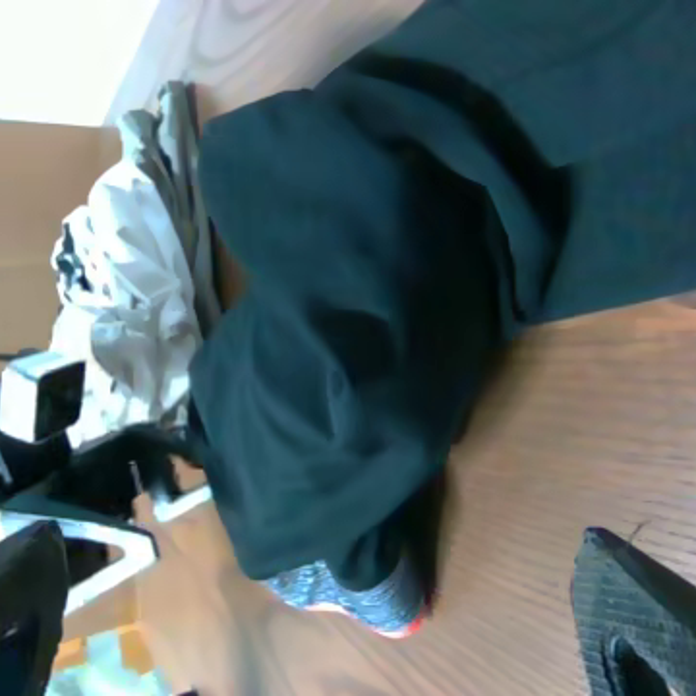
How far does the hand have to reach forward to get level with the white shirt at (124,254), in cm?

Something like 40.1 cm.

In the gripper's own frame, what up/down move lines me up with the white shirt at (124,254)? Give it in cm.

Shift 6.7 cm down.

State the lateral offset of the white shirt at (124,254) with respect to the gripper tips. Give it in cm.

About 15.6 cm to the left, I think.

